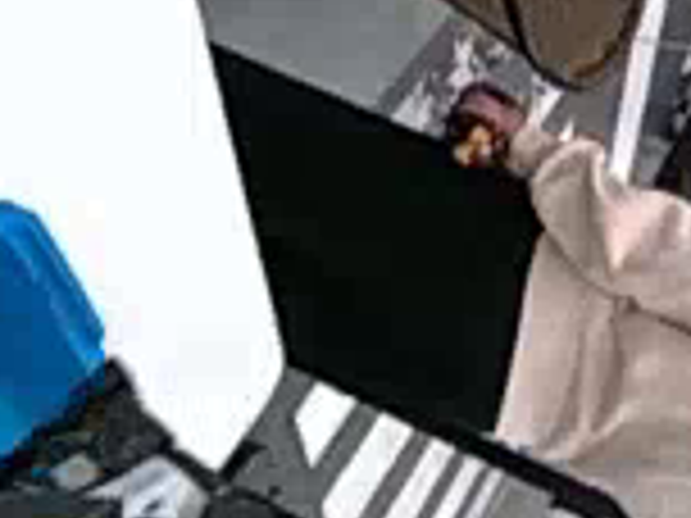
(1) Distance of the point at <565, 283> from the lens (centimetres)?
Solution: 114.6 cm
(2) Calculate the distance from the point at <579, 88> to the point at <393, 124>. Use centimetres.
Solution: 41.3 cm
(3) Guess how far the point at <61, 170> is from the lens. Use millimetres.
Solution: 539 mm
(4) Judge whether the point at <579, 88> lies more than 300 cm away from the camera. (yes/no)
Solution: no
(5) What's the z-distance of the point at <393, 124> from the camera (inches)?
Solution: 52.0 in
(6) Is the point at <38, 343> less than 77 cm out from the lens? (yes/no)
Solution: yes
